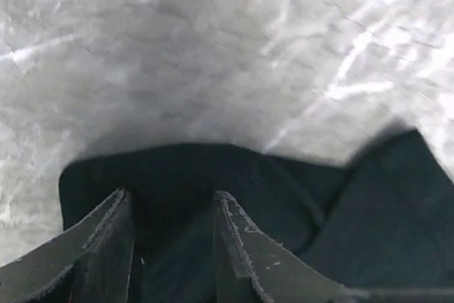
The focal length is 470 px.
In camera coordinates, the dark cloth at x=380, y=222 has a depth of 8.5 in.
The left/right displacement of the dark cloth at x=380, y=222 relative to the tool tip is 3.6 in right.
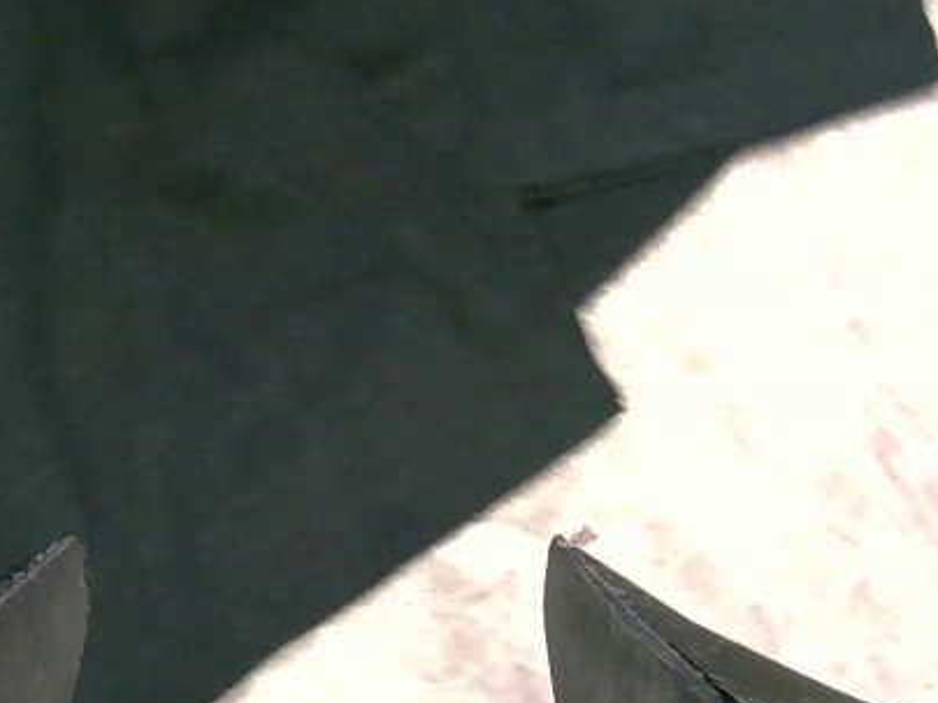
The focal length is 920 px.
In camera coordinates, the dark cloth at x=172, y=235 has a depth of 10.6 in.
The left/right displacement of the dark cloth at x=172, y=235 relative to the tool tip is 1.8 in left.
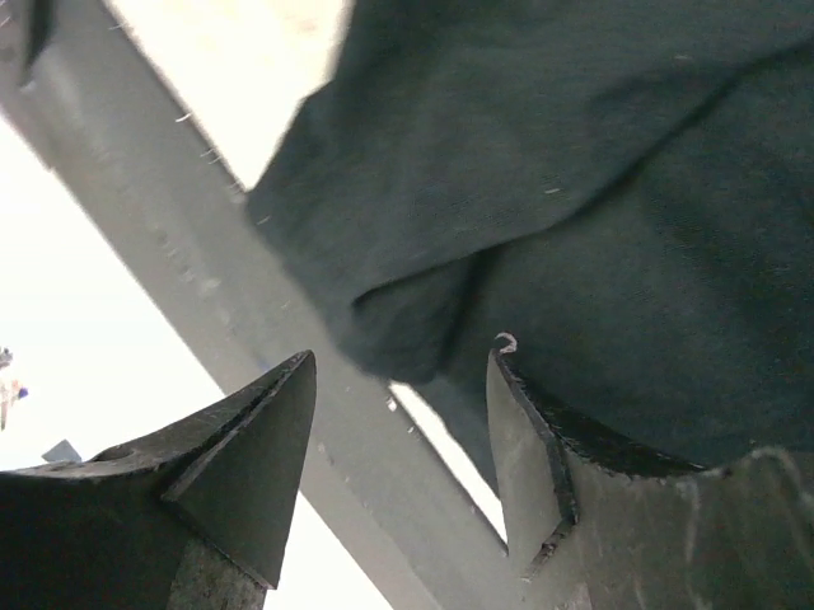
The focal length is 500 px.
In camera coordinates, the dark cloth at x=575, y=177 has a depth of 4.3 in.
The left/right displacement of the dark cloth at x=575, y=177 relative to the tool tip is 1.6 in right.
